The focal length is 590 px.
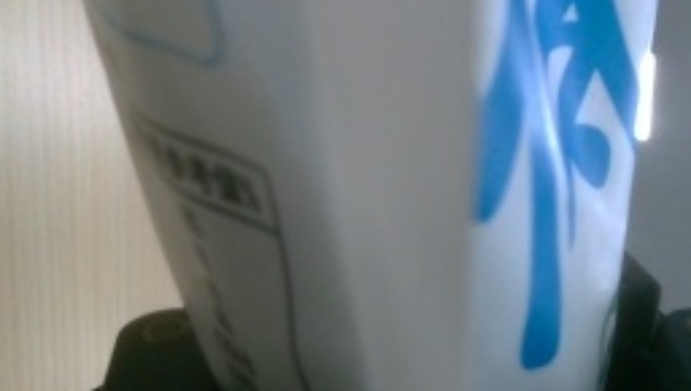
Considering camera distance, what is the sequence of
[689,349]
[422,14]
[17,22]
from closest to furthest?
[422,14]
[689,349]
[17,22]

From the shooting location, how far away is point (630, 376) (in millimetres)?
73

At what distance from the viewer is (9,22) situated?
0.20 meters

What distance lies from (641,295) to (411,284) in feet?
0.12

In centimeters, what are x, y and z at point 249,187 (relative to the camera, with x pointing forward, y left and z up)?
(5.2, 0.8, 0.1)

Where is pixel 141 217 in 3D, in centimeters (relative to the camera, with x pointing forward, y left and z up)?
(32.4, 11.2, -1.2)

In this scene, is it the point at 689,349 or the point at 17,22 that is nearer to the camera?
the point at 689,349

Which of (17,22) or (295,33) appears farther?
(17,22)

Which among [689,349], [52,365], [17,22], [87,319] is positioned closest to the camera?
[689,349]

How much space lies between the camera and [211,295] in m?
0.06

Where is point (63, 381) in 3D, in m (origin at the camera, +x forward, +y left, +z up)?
(0.252, 0.121, -0.080)

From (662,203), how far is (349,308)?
169.6 centimetres

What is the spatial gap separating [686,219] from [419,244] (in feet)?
5.66

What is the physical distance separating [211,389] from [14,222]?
0.580ft

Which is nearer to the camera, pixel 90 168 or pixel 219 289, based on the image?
pixel 219 289

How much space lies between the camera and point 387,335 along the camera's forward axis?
5.4 centimetres

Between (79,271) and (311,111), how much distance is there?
0.24 metres

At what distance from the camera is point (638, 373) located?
0.236 feet

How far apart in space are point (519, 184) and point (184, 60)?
0.03 metres

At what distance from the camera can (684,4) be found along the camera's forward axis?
1.45 meters

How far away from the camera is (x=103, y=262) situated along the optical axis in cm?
28.3

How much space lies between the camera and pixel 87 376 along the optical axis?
0.27 metres

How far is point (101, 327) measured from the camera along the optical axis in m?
0.28
